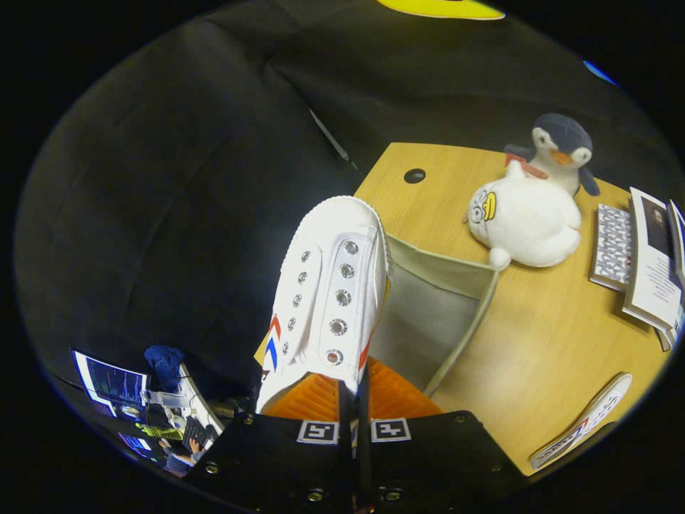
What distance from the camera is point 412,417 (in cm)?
7.1

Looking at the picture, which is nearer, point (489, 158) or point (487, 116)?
point (487, 116)

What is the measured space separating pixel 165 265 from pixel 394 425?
0.847m

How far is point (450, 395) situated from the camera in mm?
280

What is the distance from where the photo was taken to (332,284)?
13.3 cm

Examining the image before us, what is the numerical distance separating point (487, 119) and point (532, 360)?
23.08 inches

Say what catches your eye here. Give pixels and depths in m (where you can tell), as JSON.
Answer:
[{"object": "white canvas lace-less shoe", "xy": [326, 293]}, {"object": "wooden table", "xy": [554, 343]}, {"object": "open beige fabric storage box", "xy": [433, 314], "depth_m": 0.358}, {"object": "screens", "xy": [112, 385]}]

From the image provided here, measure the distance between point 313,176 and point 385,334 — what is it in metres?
0.758

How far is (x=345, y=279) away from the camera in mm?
134

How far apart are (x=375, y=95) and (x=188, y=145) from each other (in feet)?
1.955

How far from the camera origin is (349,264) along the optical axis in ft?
0.453

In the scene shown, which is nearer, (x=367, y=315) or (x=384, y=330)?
(x=367, y=315)

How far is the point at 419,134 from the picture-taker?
0.594m

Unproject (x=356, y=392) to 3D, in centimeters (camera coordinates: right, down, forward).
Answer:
(0.6, 8.0, 10.2)

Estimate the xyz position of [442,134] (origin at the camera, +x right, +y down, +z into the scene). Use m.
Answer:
(0.274, -0.403, 0.535)

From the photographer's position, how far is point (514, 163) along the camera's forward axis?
0.919 feet

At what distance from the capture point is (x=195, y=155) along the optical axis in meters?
0.572

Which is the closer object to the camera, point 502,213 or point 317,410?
point 317,410
